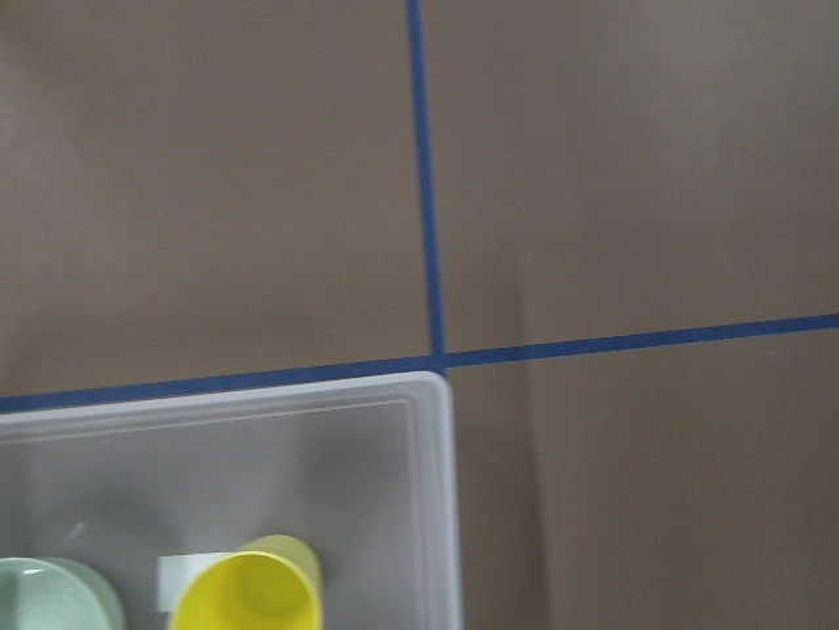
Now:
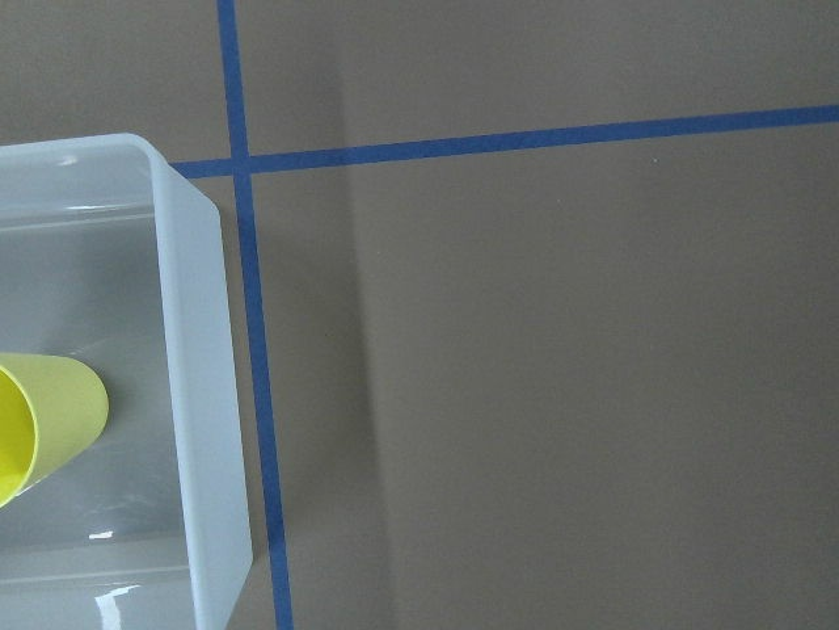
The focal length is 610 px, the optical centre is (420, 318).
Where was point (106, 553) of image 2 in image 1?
out of view
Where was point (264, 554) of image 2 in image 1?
out of view
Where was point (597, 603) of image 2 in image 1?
out of view
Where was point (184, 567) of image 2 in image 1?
out of view
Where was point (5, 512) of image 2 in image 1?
out of view
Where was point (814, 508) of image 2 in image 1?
out of view
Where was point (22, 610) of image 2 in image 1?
out of view
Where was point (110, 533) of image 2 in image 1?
out of view
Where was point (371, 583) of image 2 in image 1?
out of view
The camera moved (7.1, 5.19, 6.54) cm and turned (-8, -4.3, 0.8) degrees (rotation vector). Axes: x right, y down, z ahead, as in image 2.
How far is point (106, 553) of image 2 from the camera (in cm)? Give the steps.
Match in image 1: out of view, so can't triangulate
Estimated depth ≈ 36.3 cm
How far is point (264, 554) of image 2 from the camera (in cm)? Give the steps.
Match in image 1: out of view, so can't triangulate
Estimated depth ≈ 36.4 cm
